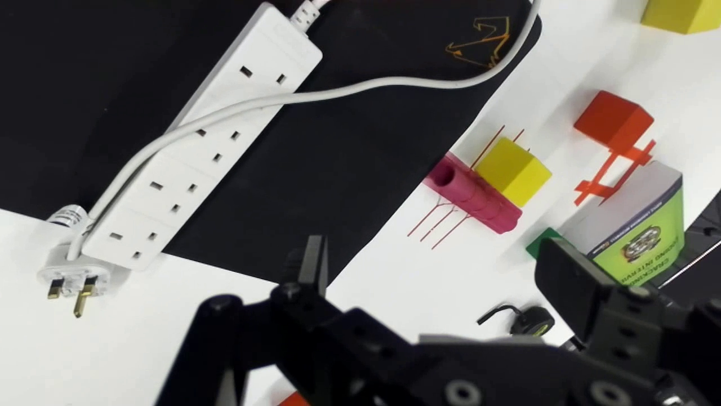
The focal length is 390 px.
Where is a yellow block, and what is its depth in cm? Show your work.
Pixel: (509, 168)
Edges: (490, 151), (537, 191)
Size in pixels = √((537 − 490)² + (191 − 151)²) = 62 px
Real size ≈ 6.7 cm
Distance from the camera = focal length × real size ÷ size in pixels = 390 × 6.7 ÷ 62 = 42.1 cm
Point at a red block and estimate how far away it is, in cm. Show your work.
Pixel: (614, 122)
Edges: (590, 104), (637, 140)
Size in pixels = √((637 − 590)² + (140 − 104)²) = 59 px
Real size ≈ 6.5 cm
Distance from the camera = focal length × real size ÷ size in pixels = 390 × 6.5 ÷ 59 = 43.0 cm
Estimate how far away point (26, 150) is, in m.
0.264
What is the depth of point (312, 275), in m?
0.124
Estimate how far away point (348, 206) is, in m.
0.400
